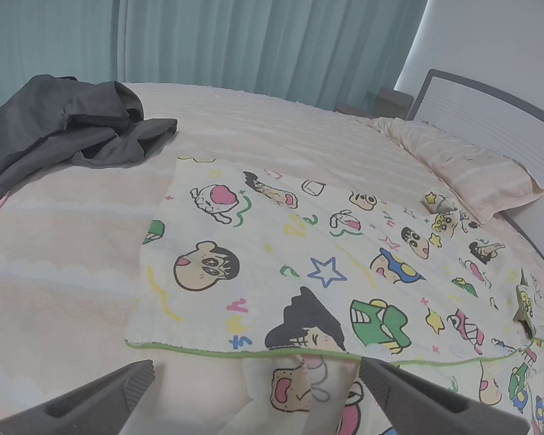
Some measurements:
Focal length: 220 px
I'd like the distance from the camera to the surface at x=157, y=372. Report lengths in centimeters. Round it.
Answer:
Roughly 8 cm.
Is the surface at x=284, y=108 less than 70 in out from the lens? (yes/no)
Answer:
yes
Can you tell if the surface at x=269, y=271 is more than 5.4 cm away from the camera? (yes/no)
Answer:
yes
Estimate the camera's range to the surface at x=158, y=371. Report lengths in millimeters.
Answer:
80 mm or so.
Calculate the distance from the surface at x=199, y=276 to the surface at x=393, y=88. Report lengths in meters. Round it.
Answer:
~1.83 m
